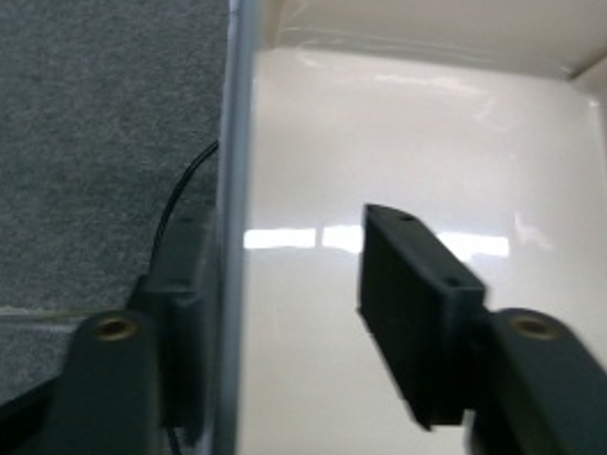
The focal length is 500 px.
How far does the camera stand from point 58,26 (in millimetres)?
854

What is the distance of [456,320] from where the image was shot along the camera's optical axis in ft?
0.247

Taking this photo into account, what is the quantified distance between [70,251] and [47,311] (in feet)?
0.324

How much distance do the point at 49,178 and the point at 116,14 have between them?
33.6 centimetres

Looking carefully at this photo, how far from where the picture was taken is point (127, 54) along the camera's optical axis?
869mm

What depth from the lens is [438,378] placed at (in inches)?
3.06

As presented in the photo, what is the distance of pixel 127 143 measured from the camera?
0.831 m

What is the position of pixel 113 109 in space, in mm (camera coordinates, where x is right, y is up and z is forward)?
(-333, 208, 839)

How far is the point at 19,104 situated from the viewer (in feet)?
2.644

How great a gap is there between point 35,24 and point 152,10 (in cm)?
21.4

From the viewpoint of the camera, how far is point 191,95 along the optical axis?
879 mm

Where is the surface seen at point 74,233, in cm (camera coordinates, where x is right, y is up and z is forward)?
(-37.2, -0.9, 77.8)

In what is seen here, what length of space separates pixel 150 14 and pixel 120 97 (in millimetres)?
182

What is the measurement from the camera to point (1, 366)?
0.708 m

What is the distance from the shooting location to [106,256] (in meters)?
0.781

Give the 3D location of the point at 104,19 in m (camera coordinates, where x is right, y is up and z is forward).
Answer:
(-0.368, 0.386, 0.876)

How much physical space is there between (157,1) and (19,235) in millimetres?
502
